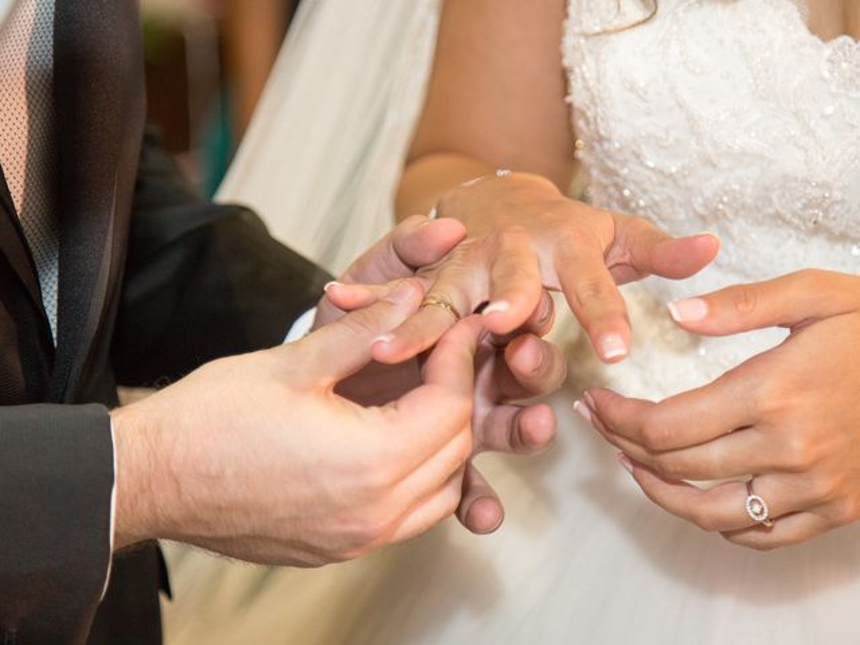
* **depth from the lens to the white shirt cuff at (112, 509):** 0.70 m
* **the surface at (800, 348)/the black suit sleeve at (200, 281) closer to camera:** The surface at (800, 348)
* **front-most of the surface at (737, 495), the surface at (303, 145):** The surface at (737, 495)
